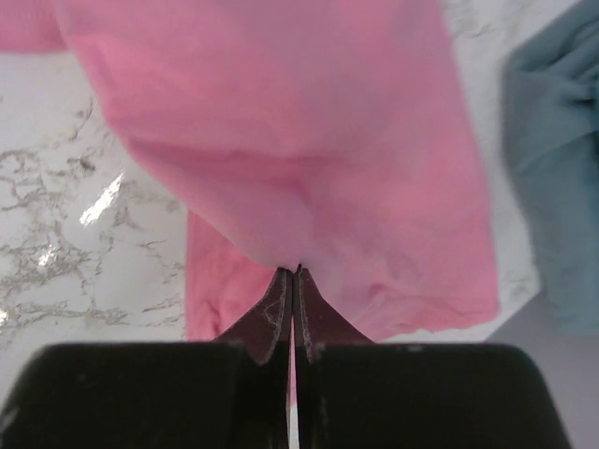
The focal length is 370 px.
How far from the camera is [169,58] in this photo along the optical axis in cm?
17.8

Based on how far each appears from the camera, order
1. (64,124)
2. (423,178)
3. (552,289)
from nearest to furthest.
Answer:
(64,124) < (423,178) < (552,289)

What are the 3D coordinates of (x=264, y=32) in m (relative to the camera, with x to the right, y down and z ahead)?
(-0.017, -0.100, 0.188)

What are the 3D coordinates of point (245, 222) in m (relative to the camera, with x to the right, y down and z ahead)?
(-0.029, -0.002, 0.200)

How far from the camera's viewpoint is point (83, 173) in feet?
0.624

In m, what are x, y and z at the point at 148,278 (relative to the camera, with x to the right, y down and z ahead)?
(-0.092, 0.033, 0.225)

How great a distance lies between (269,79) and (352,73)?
1.95 inches

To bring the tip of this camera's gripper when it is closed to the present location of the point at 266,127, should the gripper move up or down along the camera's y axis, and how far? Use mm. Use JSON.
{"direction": "up", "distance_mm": 75}

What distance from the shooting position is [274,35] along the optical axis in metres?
0.190

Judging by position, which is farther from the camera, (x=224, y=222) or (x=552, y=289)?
(x=552, y=289)

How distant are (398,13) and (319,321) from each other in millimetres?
188

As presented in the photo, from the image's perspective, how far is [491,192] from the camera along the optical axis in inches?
11.03

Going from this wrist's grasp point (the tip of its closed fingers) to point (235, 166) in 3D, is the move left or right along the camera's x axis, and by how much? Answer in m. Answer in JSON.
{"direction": "left", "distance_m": 0.033}

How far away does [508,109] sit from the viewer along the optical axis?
24.1 centimetres

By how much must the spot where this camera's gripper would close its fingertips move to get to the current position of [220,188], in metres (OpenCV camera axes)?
(-0.041, -0.041, 0.052)

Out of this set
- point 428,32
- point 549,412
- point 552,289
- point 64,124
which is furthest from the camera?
point 552,289

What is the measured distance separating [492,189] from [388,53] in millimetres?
139

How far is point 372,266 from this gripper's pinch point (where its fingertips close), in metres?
0.120

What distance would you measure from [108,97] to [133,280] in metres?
0.106

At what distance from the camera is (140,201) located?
20.5 cm

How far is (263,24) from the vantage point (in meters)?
0.187

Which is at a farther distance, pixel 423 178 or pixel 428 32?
pixel 423 178

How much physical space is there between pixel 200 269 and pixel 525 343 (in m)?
0.349

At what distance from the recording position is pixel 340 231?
24.0 cm

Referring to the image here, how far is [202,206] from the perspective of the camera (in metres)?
0.203
